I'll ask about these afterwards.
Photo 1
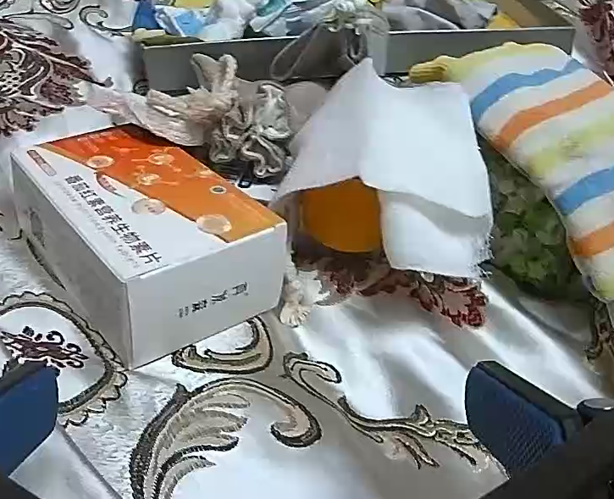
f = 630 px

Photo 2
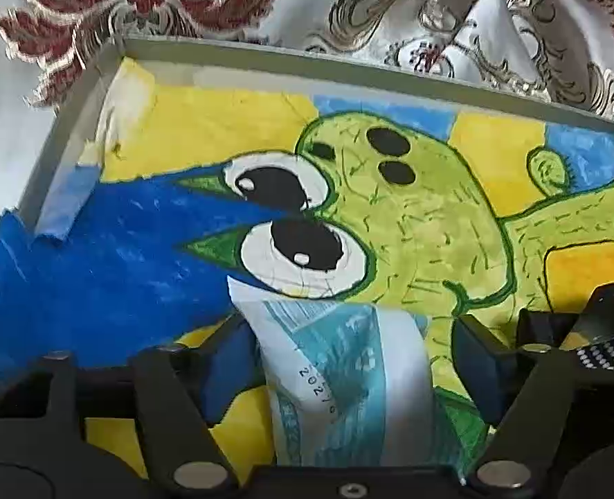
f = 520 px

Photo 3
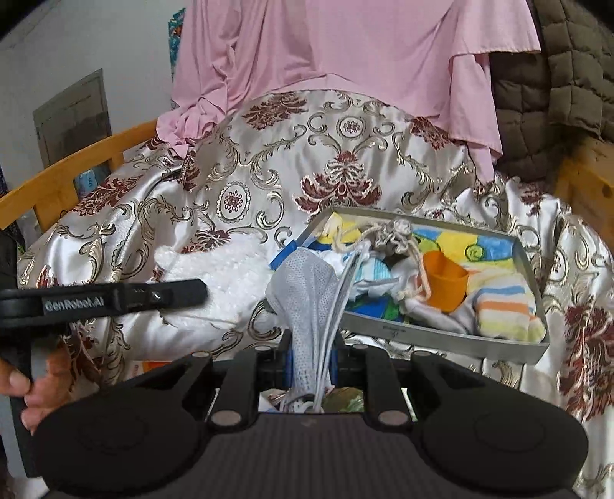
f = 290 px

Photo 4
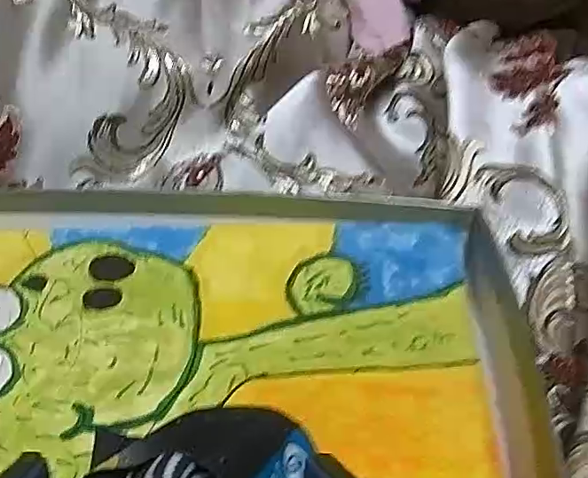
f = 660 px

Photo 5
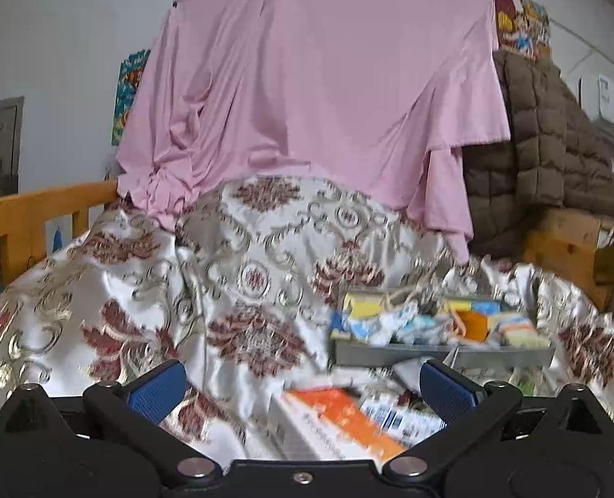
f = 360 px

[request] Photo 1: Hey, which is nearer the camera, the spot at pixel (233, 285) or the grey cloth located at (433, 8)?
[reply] spot at pixel (233, 285)
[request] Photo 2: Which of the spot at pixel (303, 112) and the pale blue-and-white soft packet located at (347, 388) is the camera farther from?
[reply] spot at pixel (303, 112)
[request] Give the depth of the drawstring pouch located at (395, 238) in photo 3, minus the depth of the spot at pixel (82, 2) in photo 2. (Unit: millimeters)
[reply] 73
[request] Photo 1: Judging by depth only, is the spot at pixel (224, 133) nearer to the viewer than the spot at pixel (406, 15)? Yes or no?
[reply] Yes
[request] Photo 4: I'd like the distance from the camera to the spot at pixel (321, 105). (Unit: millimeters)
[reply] 403
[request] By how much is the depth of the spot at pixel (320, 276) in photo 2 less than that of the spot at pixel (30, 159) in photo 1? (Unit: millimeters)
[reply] 62
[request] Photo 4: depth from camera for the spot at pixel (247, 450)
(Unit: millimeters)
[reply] 199
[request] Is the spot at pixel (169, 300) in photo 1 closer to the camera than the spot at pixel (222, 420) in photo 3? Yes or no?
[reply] No
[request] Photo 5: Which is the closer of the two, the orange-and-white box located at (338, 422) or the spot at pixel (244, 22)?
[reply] orange-and-white box located at (338, 422)
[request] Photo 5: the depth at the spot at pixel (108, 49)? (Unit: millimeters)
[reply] 1103
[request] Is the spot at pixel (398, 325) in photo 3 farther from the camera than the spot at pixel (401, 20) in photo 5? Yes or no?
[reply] No
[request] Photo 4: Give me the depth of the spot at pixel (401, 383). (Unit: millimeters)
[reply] 269
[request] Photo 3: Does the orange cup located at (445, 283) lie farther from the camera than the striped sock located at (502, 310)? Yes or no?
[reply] Yes
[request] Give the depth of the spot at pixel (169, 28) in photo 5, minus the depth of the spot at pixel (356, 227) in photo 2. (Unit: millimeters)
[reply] 831
